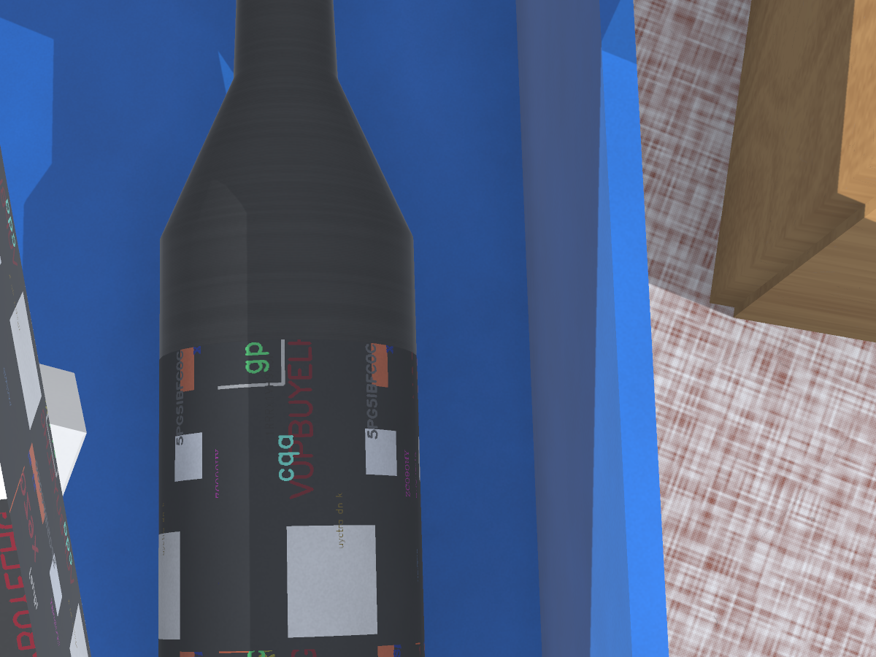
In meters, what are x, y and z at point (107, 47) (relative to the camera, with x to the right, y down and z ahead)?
(-0.110, -0.094, 0.501)

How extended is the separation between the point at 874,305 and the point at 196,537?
0.210 meters

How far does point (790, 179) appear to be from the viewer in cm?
41.2

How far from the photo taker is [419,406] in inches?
19.09

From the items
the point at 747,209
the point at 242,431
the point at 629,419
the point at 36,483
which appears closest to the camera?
the point at 36,483

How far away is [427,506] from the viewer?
479mm

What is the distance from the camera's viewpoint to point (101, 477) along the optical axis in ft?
1.563

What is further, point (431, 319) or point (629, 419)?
point (431, 319)

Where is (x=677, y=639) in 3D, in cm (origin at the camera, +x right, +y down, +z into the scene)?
(7.6, 9.9, 47.9)

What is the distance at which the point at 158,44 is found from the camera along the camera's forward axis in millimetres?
502

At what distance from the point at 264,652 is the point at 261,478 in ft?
0.150

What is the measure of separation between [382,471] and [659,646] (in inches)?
4.91

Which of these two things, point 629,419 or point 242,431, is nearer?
point 629,419

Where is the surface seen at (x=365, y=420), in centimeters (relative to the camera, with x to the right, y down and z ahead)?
(-2.0, 2.5, 41.4)

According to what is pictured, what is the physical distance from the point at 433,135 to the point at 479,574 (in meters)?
0.145

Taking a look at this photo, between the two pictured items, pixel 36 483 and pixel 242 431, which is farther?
pixel 242 431

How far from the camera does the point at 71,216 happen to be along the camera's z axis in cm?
49.1

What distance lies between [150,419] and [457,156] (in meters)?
0.132

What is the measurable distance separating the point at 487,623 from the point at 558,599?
5.2 centimetres

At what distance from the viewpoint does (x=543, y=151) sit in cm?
44.2

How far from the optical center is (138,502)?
0.475 meters

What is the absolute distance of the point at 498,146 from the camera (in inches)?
19.73

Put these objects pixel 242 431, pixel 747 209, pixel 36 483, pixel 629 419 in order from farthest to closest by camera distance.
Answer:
1. pixel 747 209
2. pixel 242 431
3. pixel 629 419
4. pixel 36 483
